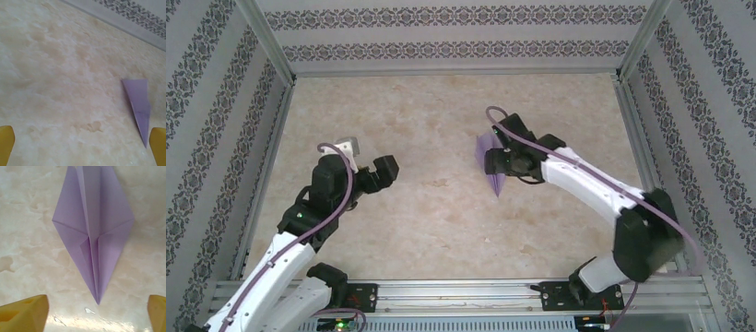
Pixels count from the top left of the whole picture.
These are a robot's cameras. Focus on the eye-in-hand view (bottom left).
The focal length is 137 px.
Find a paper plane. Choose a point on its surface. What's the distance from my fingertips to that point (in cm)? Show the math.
Where the fingertips would meet: at (98, 301), depth: about 9.3 cm
Paper plane: at (94, 235), depth: about 20.6 cm
Forward = object depth - fingertip depth = 20.6 - 9.3 = 11.3 cm
Right of the fingertips: about -0.5 cm
Down from the fingertips: about -5.8 cm
Total distance = sqrt(forward^2 + right^2 + down^2) = sqrt(11.3^2 + (-0.5)^2 + (-5.8)^2) = 12.7 cm
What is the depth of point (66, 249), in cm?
21.2
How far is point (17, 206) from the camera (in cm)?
22.4
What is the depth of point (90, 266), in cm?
20.7
